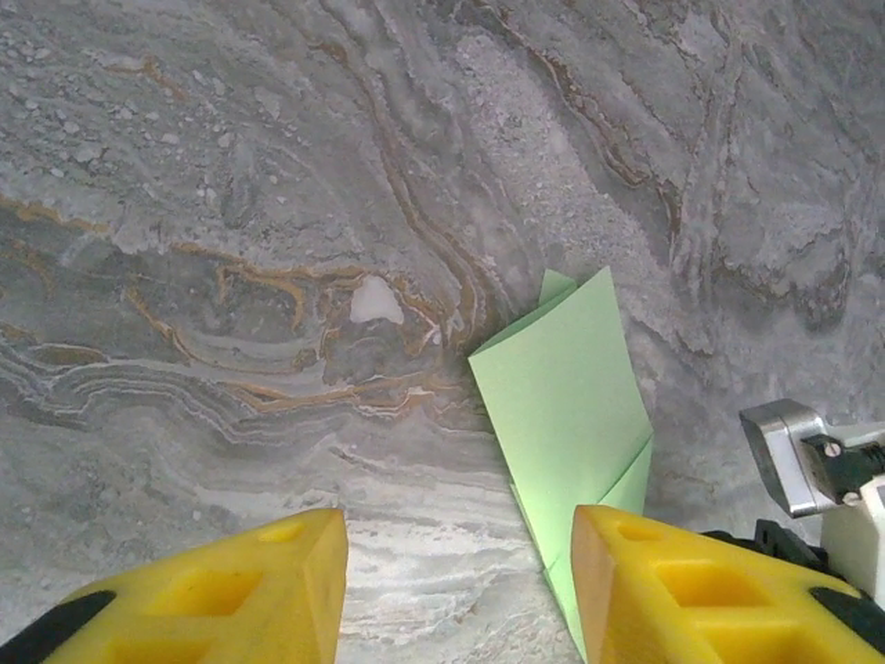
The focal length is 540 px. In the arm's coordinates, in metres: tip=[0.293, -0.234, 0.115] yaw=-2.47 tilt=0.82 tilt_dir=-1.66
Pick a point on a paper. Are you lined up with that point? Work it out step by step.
Paper: at (555, 374)
Where the gripper would land if lowered vertically: (271, 470)
Gap right in the image ≈ 0.122 m
Gap up in the image ≈ 0.033 m
Image right, in the arm's axes = (cos(yaw), sin(yaw)) = (cos(-2.47), sin(-2.47)) = (-0.783, -0.622)
Image up, in the arm's axes = (-sin(yaw), cos(yaw)) = (0.622, -0.783)
Move = gap right × image right + gap up × image up = 0.122 × (-0.783, -0.622) + 0.033 × (0.622, -0.783) = (-0.075, -0.102) m
New position = tip + move = (0.293, -0.234) + (-0.075, -0.102) = (0.218, -0.336) m
Length of the move = √((-0.075)² + (-0.102)²) = 0.127 m
Lined up (within 0.02 m)? 0.127 ≥ 0.02, so no
